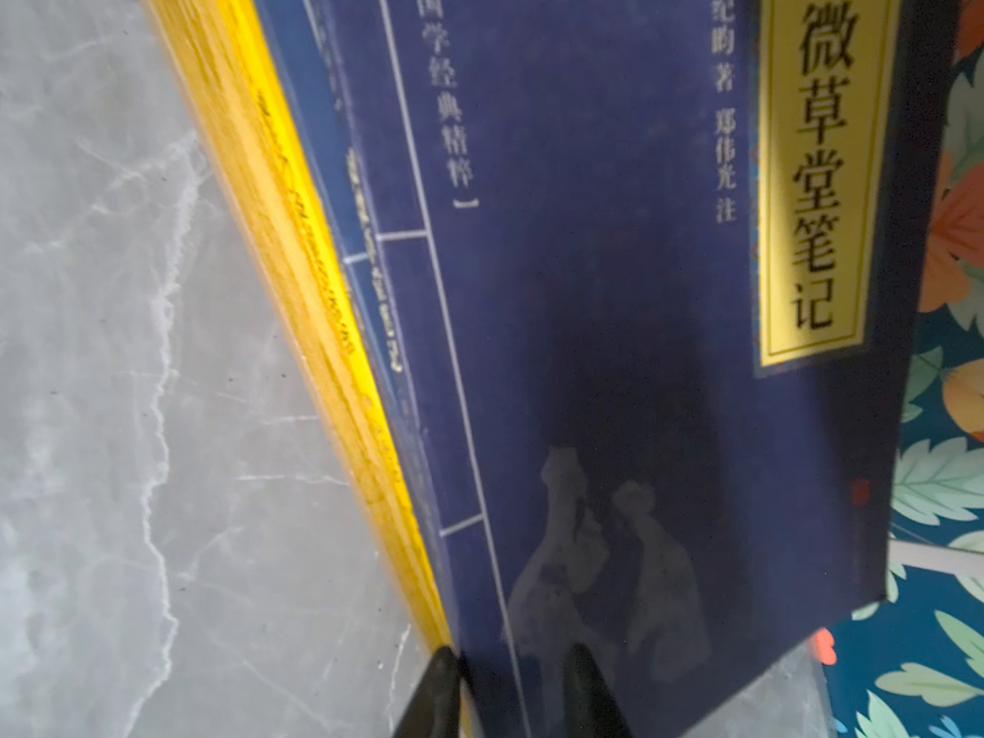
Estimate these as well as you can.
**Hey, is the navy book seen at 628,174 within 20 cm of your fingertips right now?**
Yes.

